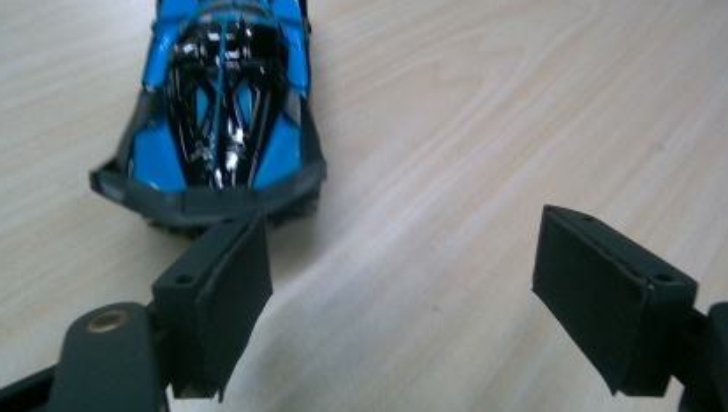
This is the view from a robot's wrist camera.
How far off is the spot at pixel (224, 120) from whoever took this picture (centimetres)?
approximately 12.6 cm
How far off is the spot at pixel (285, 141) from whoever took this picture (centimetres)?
approximately 12.7 cm
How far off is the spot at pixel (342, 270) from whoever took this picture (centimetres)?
approximately 13.9 cm
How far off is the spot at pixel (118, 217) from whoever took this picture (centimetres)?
approximately 13.9 cm
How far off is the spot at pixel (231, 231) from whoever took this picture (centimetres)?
approximately 8.0 cm
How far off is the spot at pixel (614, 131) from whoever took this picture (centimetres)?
approximately 19.3 cm
